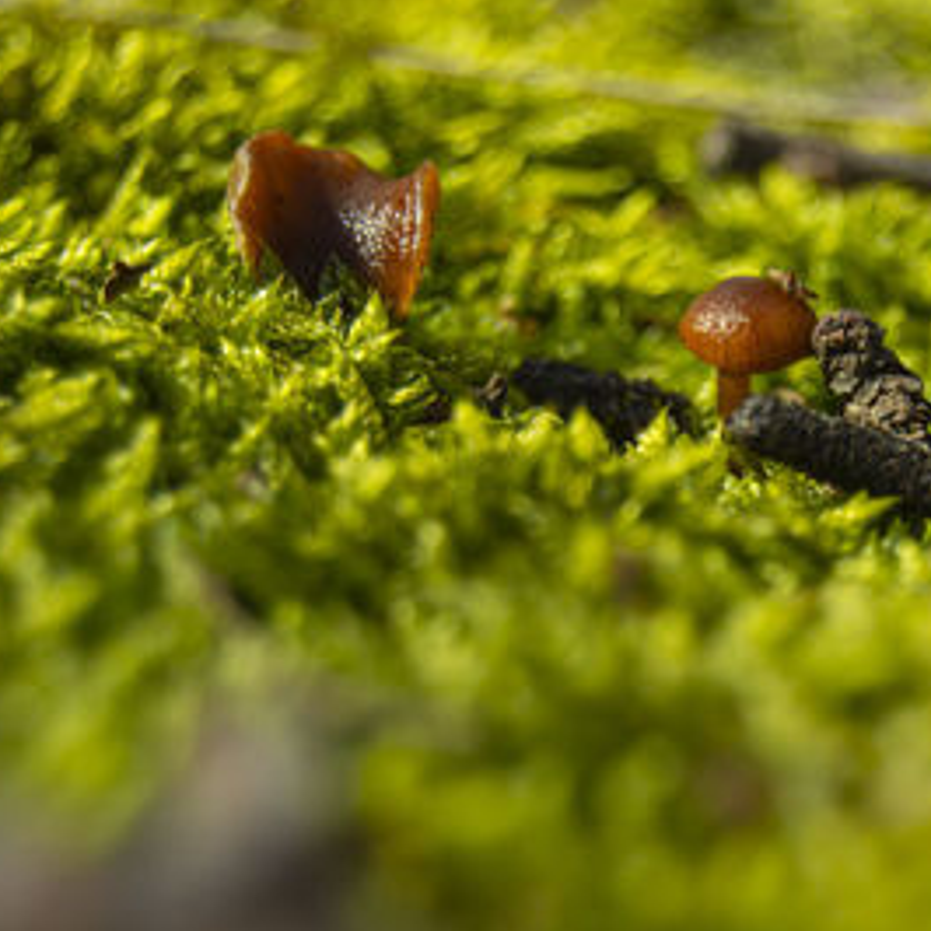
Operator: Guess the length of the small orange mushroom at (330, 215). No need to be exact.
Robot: approx. 2 cm
